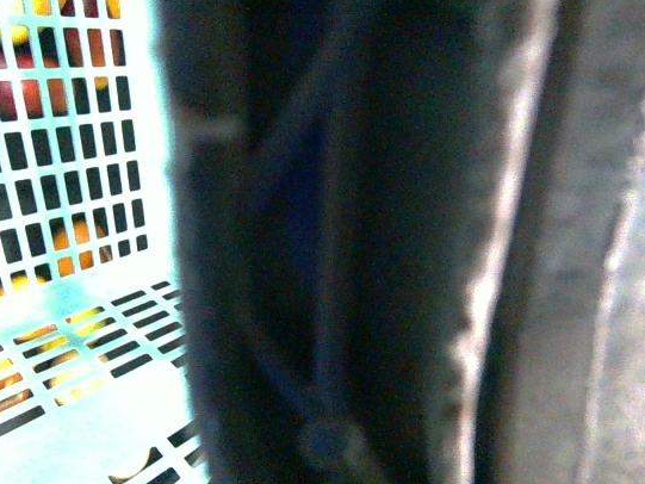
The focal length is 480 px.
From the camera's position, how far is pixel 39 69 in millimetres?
256

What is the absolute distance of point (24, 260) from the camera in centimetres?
27.8

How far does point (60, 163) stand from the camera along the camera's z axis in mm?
277

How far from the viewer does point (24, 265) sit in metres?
0.278
